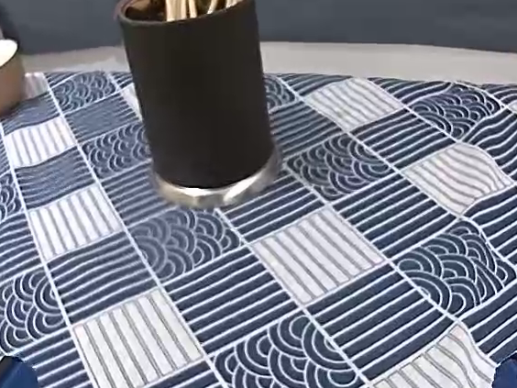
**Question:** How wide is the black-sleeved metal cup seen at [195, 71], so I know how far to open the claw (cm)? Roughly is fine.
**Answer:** 10 cm.

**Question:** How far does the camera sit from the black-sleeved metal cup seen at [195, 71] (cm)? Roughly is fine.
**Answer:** 40 cm.

